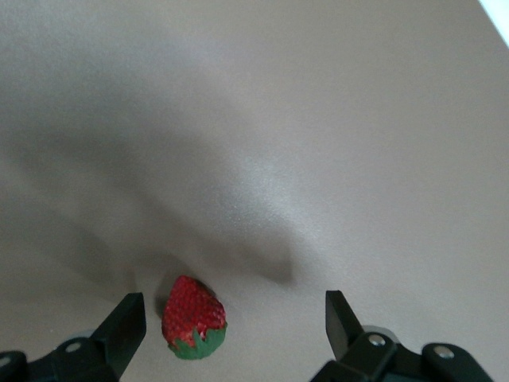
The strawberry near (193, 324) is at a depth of 14.0cm.
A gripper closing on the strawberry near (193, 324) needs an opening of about 3.1cm.
